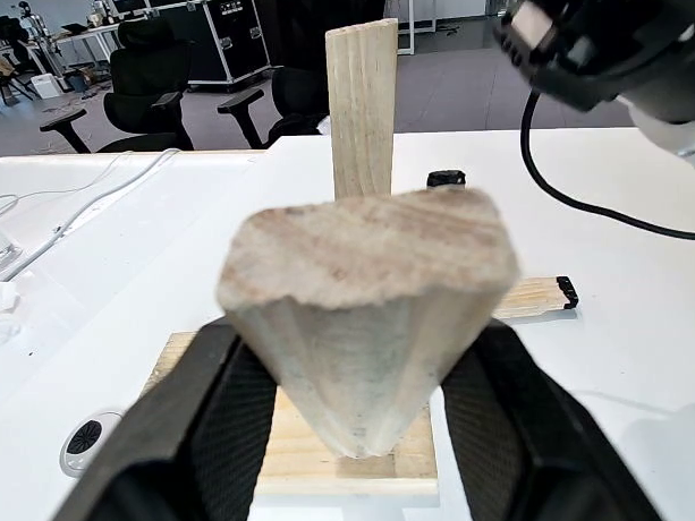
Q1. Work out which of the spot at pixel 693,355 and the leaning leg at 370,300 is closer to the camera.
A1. That's the leaning leg at 370,300.

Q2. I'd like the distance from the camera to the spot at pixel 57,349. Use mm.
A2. Depth: 304 mm.

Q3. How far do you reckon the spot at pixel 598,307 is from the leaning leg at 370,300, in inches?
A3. They're about 12.0 in apart.

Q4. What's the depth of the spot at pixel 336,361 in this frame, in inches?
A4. Looks like 2.5 in.

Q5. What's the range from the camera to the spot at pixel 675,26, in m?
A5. Maybe 0.126 m.

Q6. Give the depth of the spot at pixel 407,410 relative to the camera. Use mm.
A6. Somewhere near 93 mm.

